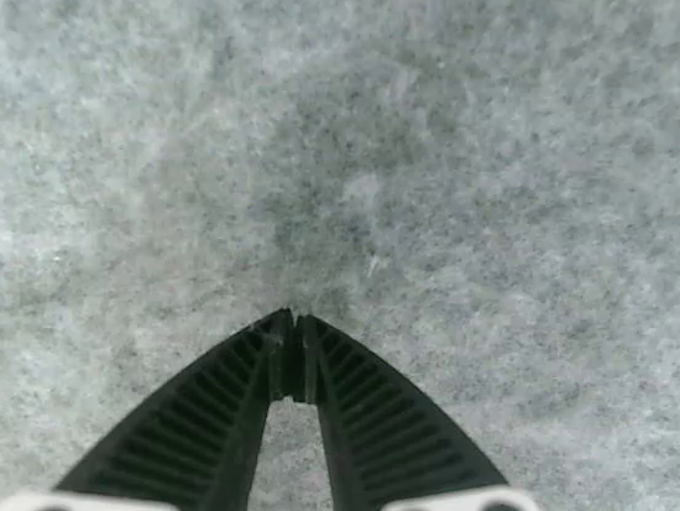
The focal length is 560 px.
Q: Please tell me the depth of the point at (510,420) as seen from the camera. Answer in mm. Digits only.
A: 148
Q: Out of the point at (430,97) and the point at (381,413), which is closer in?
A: point at (381,413)
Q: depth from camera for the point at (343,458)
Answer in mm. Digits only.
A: 92
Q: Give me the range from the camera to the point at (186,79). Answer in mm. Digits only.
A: 121
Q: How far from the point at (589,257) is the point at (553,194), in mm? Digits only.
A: 18
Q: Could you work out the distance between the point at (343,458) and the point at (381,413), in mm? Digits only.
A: 12
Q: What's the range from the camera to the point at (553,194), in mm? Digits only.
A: 133
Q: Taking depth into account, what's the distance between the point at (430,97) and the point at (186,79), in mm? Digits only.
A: 54
